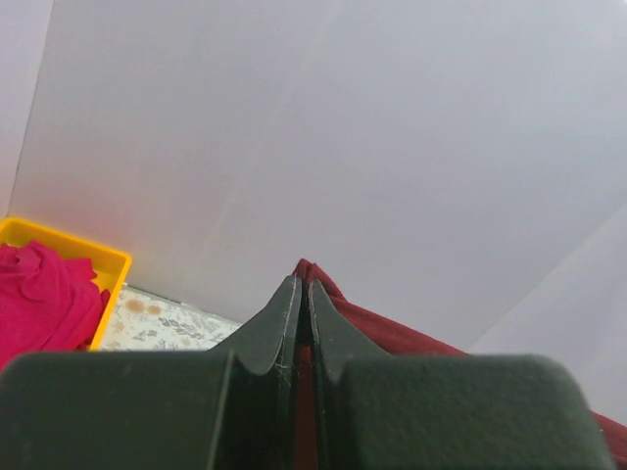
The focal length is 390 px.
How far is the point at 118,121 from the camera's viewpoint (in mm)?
695

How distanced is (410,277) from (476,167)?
0.309m

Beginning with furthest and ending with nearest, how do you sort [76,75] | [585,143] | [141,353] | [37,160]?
[585,143], [37,160], [76,75], [141,353]

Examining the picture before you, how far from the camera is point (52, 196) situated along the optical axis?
2.480ft

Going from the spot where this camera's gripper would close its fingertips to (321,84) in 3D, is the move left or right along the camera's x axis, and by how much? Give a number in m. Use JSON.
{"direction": "right", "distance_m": 0.031}

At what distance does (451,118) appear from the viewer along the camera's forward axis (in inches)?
29.48

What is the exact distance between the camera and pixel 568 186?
0.856m

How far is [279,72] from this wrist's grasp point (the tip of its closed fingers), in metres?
0.615

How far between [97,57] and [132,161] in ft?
0.607

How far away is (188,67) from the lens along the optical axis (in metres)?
0.659

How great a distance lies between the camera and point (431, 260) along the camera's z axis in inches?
37.28

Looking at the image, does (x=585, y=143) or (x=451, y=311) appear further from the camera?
(x=451, y=311)

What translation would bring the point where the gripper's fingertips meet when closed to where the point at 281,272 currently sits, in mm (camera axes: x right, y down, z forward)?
(-56, 63, 769)

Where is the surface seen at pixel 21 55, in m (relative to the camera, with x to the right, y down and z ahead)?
(-0.423, -0.272, 0.564)

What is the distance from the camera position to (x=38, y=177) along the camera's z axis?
73.2cm

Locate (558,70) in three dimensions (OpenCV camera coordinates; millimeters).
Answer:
(471, -312, 706)

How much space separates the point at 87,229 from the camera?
2.638ft

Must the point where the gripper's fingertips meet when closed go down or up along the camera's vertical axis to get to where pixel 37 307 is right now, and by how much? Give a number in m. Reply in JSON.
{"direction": "down", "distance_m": 0.101}

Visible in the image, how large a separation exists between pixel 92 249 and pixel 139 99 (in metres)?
0.340

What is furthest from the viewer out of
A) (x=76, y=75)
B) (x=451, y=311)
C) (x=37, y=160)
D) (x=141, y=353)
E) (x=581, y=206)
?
(x=451, y=311)

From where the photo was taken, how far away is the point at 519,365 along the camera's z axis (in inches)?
1.26

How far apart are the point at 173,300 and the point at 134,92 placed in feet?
1.567

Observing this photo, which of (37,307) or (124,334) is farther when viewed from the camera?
(124,334)

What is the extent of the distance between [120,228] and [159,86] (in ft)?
1.031

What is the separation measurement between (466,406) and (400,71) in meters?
0.750

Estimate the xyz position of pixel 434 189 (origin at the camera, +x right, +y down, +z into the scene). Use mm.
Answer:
(281, -107, 837)

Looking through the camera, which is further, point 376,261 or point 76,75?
point 376,261
